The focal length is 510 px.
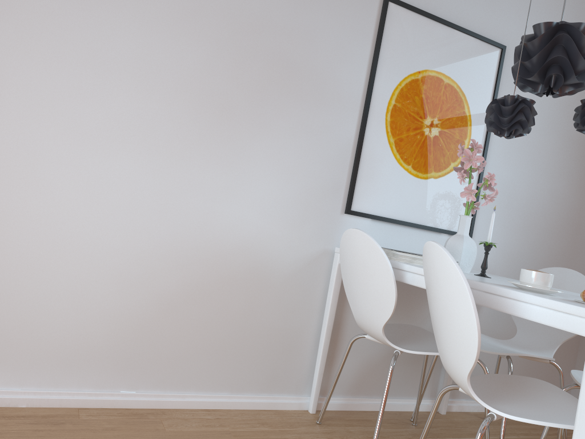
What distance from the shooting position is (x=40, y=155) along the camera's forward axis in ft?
6.07

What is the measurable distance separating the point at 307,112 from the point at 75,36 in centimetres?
99

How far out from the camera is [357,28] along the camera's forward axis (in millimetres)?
2358

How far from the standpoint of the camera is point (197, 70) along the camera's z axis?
2.07 meters

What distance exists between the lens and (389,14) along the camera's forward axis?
94.9 inches

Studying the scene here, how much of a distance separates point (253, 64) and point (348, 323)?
1277 millimetres

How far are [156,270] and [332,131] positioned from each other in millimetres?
1003

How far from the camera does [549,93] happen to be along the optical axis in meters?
2.00

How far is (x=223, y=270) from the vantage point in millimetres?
2166

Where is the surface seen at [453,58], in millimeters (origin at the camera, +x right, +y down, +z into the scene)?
(902, -793, 2587)

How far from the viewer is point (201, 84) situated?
2.08 meters

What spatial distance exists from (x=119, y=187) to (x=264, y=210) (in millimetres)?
623

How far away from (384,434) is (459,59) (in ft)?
6.11

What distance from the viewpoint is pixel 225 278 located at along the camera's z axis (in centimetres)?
217

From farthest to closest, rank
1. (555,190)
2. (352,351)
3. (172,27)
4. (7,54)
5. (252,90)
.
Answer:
1. (555,190)
2. (352,351)
3. (252,90)
4. (172,27)
5. (7,54)

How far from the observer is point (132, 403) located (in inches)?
79.6

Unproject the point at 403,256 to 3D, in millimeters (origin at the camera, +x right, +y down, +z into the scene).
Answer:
(500, 170, 2004)

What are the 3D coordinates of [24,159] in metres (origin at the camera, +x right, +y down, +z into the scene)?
(-0.91, -0.20, 1.83)

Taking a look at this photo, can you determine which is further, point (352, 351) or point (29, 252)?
point (352, 351)

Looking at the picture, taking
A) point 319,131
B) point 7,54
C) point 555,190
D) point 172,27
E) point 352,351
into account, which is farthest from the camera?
point 555,190

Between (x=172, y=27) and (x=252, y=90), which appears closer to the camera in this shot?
(x=172, y=27)

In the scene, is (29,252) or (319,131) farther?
(319,131)

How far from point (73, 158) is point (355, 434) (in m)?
1.62
